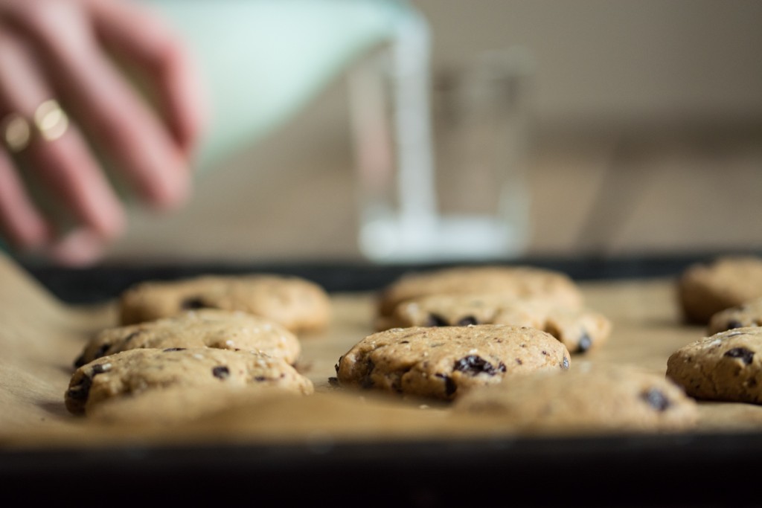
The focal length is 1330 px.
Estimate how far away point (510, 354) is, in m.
0.393
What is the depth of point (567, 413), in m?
0.323
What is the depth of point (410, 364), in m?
0.390
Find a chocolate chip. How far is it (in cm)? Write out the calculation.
Position in the image: (477, 366)
Edge pixels: (455, 363), (504, 369)
Size in pixels = √((504 − 455)² + (369 − 363)²) = 49 px
True size ≈ 1.4 cm
Depth = focal length × true size ÷ size in pixels = 1330 × 1.4 ÷ 49 = 38.0 cm
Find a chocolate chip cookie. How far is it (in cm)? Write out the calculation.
Position in the image: (177, 373)
Edge pixels: (71, 379), (305, 377)
Size in pixels = √((305 − 71)² + (379 − 377)²) = 234 px
True size ≈ 6.6 cm
Depth = focal length × true size ÷ size in pixels = 1330 × 6.6 ÷ 234 = 37.5 cm
